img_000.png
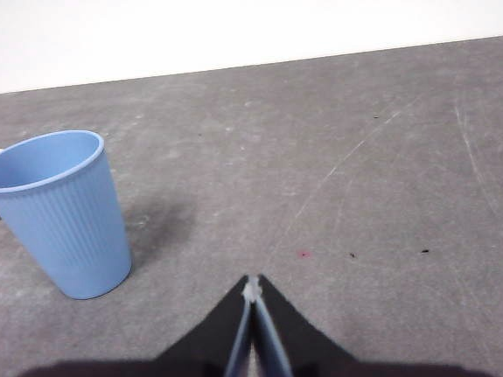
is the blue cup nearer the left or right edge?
Left
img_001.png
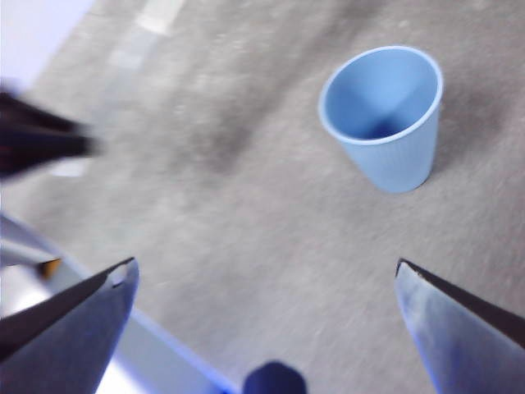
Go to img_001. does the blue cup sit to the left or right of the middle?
Right
